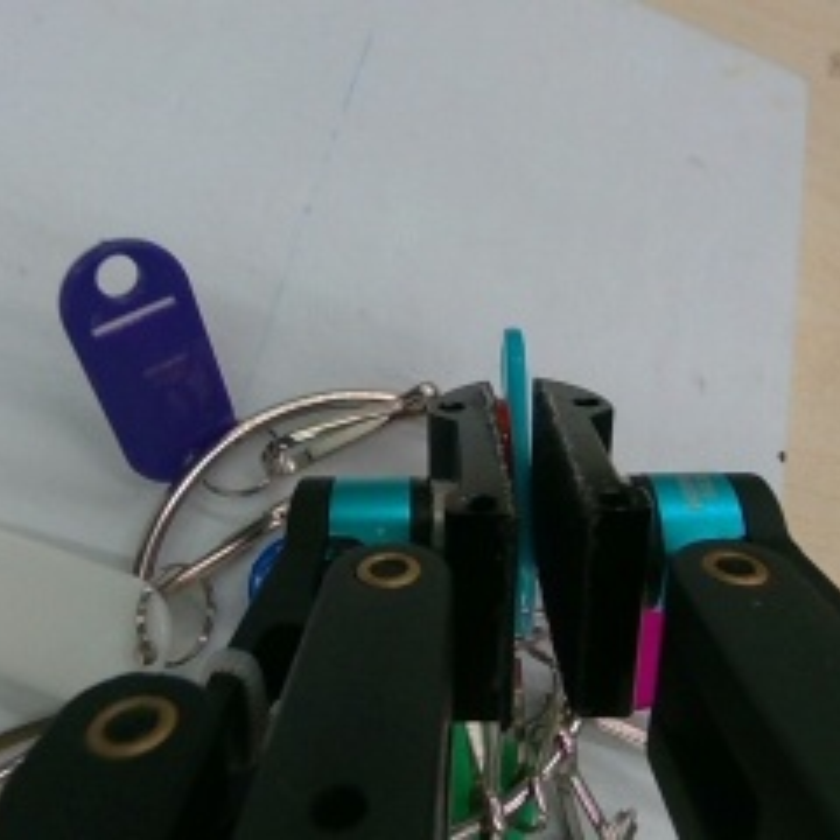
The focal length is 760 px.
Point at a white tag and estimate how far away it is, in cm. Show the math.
Location: (15, 603)
Endpoints: (0, 676), (49, 545)
Span in pixels = √((49 - 0)² + (676 - 545)²) = 140 px
Actual span ≈ 2.2 cm
Distance from the camera = focal length · actual span / span in pixels = 760 · 2.2 / 140 = 11.9 cm
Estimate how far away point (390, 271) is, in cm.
17.2
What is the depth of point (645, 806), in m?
0.15
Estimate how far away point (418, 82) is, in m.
0.19
